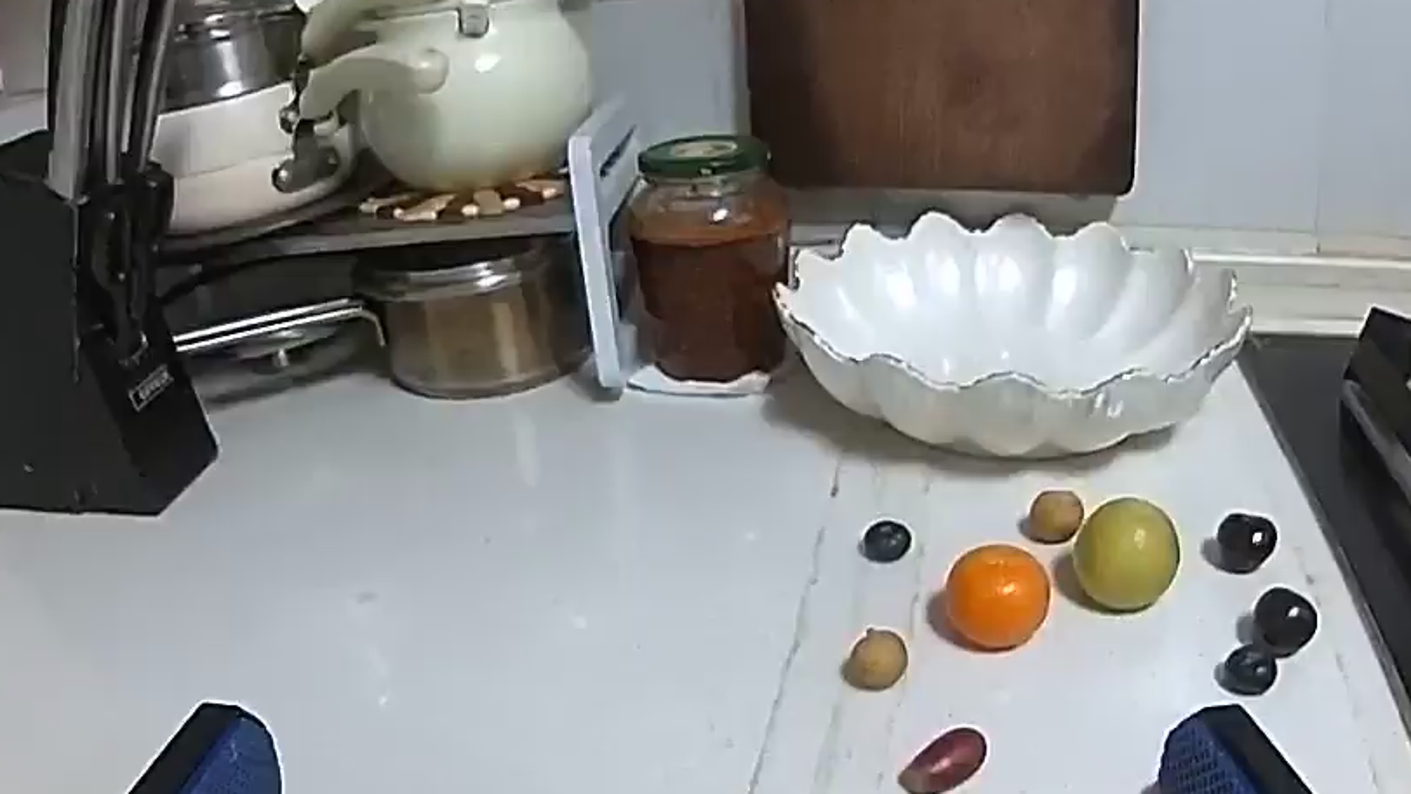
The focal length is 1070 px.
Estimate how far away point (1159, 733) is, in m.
0.37
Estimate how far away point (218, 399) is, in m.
0.74
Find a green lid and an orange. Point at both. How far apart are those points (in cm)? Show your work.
Green lid: at (696, 154), depth ~ 65.1 cm
Orange: at (996, 594), depth ~ 41.8 cm
Offset across the image ~ 26.4 cm
Depth offset = 65.1 - 41.8 = 23.3 cm
Straight-line distance = sqrt(offset across the image**2 + depth offset**2) = sqrt(26.4**2 + 23.3**2) = 35.2 cm
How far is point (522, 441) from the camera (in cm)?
64.0
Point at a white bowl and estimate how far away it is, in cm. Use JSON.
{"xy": [1006, 343], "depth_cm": 69.3}
